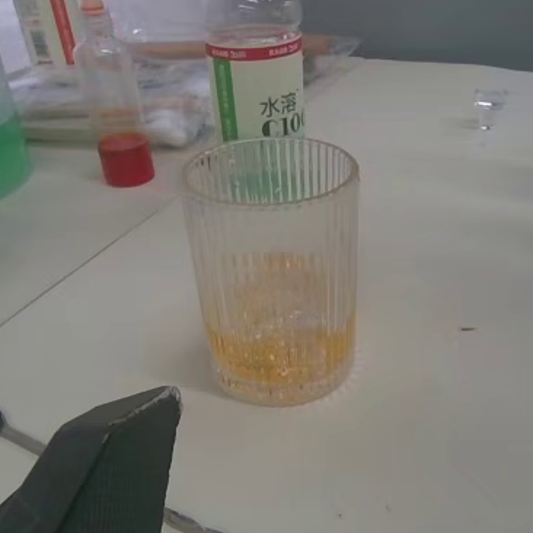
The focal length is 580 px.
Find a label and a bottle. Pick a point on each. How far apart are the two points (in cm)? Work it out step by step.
Label: pixel (258, 98), depth ~ 35.5 cm
Bottle: pixel (255, 38), depth ~ 33.6 cm
Offset in the image plane ~ 2.8 cm
Depth offset = 35.5 - 33.6 = 1.9 cm
Total distance = sqrt(offset in the image plane**2 + depth offset**2) = sqrt(2.8**2 + 1.9**2) = 3.4 cm
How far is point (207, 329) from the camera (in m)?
0.247
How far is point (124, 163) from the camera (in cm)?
42.5
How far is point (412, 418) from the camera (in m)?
0.243
